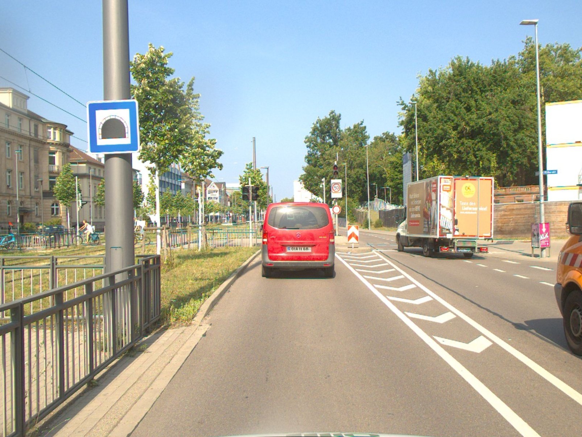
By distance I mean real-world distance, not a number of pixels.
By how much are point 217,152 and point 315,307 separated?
16.5 m

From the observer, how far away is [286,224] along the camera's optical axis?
14.1 meters

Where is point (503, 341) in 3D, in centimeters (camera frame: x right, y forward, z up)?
(259, 712, -142)

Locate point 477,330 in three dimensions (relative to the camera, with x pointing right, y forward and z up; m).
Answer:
(2.53, 7.93, -1.44)

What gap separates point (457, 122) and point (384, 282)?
143 ft

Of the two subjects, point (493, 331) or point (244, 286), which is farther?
point (244, 286)

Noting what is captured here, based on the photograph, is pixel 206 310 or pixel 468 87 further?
pixel 468 87

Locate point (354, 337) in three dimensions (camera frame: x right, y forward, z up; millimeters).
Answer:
(807, 7483, -1448)

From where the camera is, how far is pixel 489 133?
53309mm

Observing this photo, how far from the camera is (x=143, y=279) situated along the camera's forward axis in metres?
7.14

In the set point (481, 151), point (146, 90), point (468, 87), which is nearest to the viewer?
point (146, 90)

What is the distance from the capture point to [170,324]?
8.32 metres

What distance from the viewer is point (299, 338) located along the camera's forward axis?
7.46 metres

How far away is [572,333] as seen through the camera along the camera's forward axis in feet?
22.8

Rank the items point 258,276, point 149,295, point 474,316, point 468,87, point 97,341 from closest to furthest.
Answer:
1. point 97,341
2. point 149,295
3. point 474,316
4. point 258,276
5. point 468,87

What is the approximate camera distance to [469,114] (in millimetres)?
56522

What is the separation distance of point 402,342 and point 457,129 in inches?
1970

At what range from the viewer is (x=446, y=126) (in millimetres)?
52834

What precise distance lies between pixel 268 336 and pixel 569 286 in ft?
12.1

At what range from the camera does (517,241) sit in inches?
1188

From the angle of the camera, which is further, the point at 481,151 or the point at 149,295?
the point at 481,151

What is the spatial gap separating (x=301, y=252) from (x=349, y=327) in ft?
19.6

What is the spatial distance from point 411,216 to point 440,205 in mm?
3392
